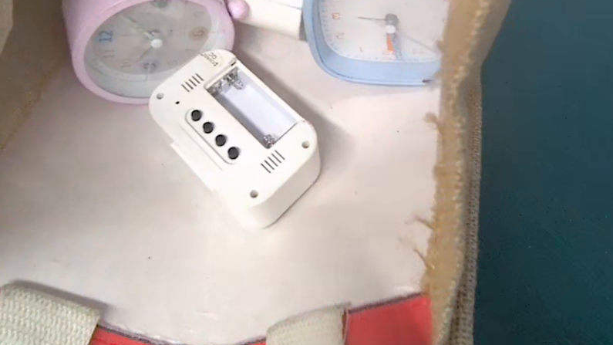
- What's the overall length of the white rectangular alarm clock at pixel (239, 136) (cm)? Return JSON.
- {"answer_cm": 9}
- gripper aperture needed for the white rectangular alarm clock at pixel (239, 136) (cm)? Return JSON.
- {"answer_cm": 5}
